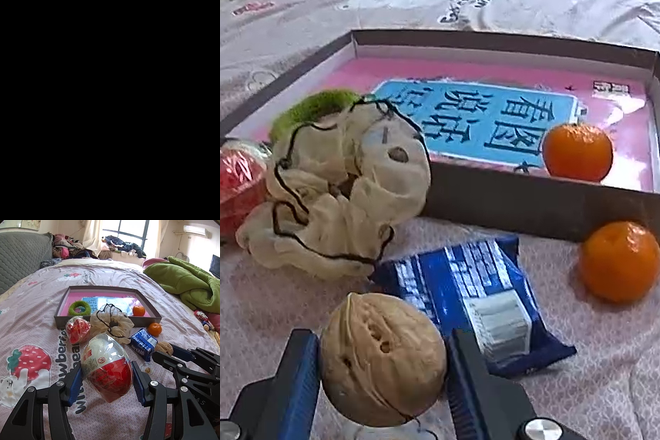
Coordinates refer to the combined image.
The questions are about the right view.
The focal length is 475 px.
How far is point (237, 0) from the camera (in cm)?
74.6
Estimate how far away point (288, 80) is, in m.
0.383
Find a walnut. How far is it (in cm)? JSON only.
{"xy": [383, 357], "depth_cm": 10.4}
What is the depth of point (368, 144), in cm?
22.4
